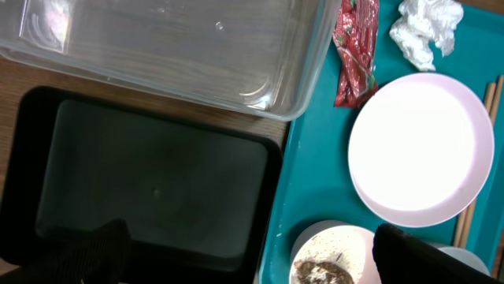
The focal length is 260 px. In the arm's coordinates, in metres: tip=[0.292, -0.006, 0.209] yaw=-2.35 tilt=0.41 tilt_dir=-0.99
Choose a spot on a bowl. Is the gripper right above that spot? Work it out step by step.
Bowl: at (420, 146)
Going straight down, the gripper lands at: (235, 159)
Gap right in the picture ≈ 0.236 m
Gap up in the picture ≈ 0.018 m
Picture right, in the arm's axes = (cos(yaw), sin(yaw)) = (cos(-2.35), sin(-2.35)) = (-0.703, -0.711)
Picture up, in the arm's axes = (-sin(yaw), cos(yaw)) = (0.711, -0.703)
Move = gap right × picture right + gap up × picture up = 0.236 × (-0.703, -0.711) + 0.018 × (0.711, -0.703) = (-0.153, -0.180) m
Goal = tip + move = (0.292, -0.006) + (-0.153, -0.180) = (0.139, -0.186) m
Length of the move = √((-0.153)² + (-0.180)²) = 0.236 m
Lined up (within 0.02 m)? 0.236 ≥ 0.02, so no
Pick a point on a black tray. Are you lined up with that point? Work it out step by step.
Black tray: at (113, 161)
Going straight down, the gripper lands at: (235, 159)
Gap right in the picture ≈ -0.145 m
Gap up in the picture ≈ -0.001 m
Picture right, in the arm's axes = (cos(yaw), sin(yaw)) = (cos(-2.35), sin(-2.35)) = (-0.703, -0.711)
Picture up, in the arm's axes = (-sin(yaw), cos(yaw)) = (0.711, -0.703)
Move = gap right × picture right + gap up × picture up = -0.145 × (-0.703, -0.711) + (-0.001) × (0.711, -0.703) = (0.101, 0.104) m
Goal = tip + move = (0.292, -0.006) + (0.101, 0.104) = (0.393, 0.098) m
Length of the move = √(0.101² + 0.104²) = 0.145 m
Lined up (within 0.02 m)? 0.145 ≥ 0.02, so no
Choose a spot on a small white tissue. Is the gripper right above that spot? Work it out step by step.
Small white tissue: at (429, 20)
Going straight down, the gripper lands at: (235, 159)
Gap right in the picture ≈ 0.213 m
Gap up in the picture ≈ 0.160 m
Picture right, in the arm's axes = (cos(yaw), sin(yaw)) = (cos(-2.35), sin(-2.35)) = (-0.703, -0.711)
Picture up, in the arm's axes = (-sin(yaw), cos(yaw)) = (0.711, -0.703)
Move = gap right × picture right + gap up × picture up = 0.213 × (-0.703, -0.711) + 0.160 × (0.711, -0.703) = (-0.036, -0.264) m
Goal = tip + move = (0.292, -0.006) + (-0.036, -0.264) = (0.256, -0.270) m
Length of the move = √((-0.036)² + (-0.264)²) = 0.266 m
Lined up (within 0.02 m)? 0.266 ≥ 0.02, so no
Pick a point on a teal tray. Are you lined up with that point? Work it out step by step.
Teal tray: at (316, 197)
Going straight down, the gripper lands at: (235, 159)
Gap right in the picture ≈ 0.102 m
Gap up in the picture ≈ -0.047 m
Picture right, in the arm's axes = (cos(yaw), sin(yaw)) = (cos(-2.35), sin(-2.35)) = (-0.703, -0.711)
Picture up, in the arm's axes = (-sin(yaw), cos(yaw)) = (0.711, -0.703)
Move = gap right × picture right + gap up × picture up = 0.102 × (-0.703, -0.711) + (-0.047) × (0.711, -0.703) = (-0.105, -0.039) m
Goal = tip + move = (0.292, -0.006) + (-0.105, -0.039) = (0.187, -0.045) m
Length of the move = √((-0.105)² + (-0.039)²) = 0.112 m
Lined up (within 0.02 m)? 0.112 ≥ 0.02, so no
